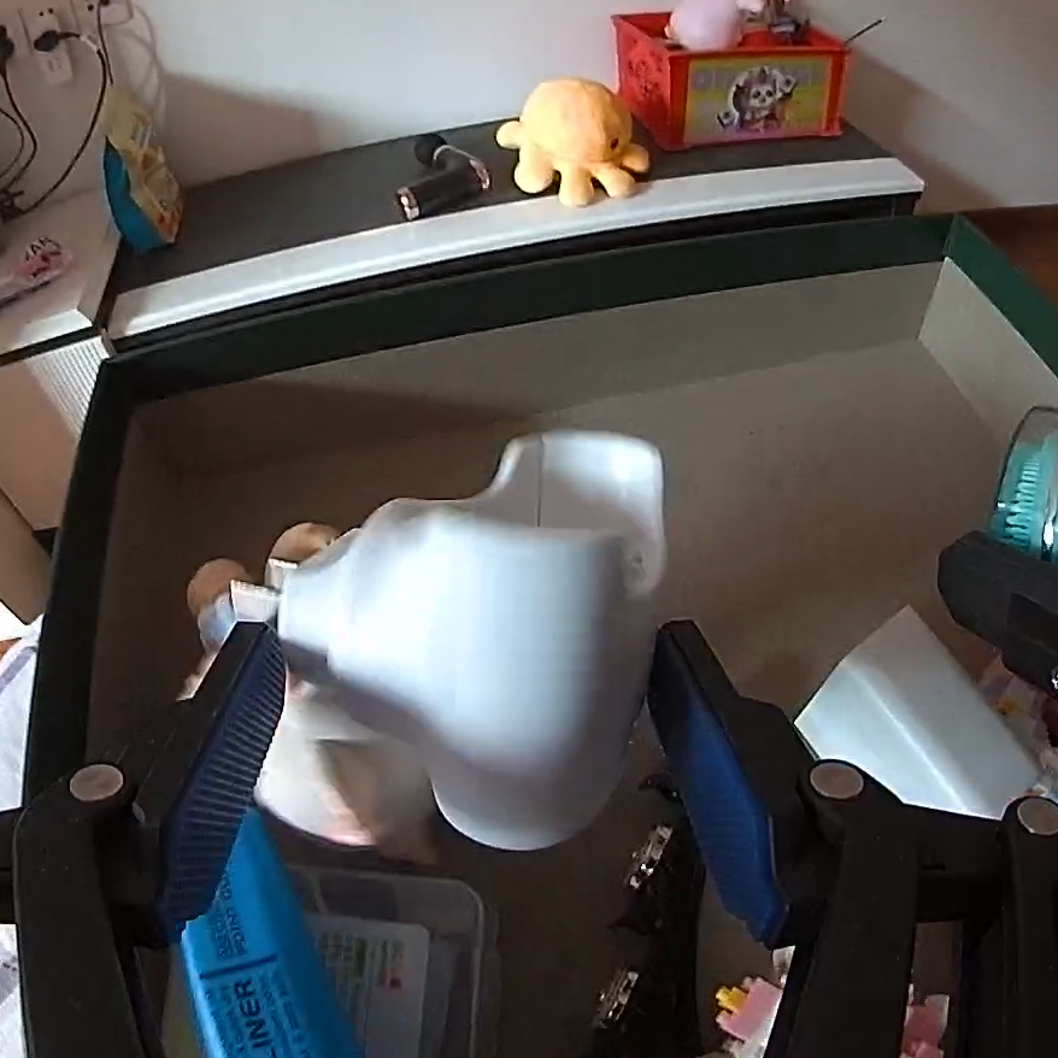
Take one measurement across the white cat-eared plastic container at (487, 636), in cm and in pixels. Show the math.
Physical span ≈ 5.4 cm
Opposite edges: (400, 739), (662, 463)
Apparent span = √((662 − 400)² + (739 − 463)²) = 381 px
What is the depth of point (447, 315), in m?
0.20
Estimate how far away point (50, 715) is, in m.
0.12
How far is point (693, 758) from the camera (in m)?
0.09
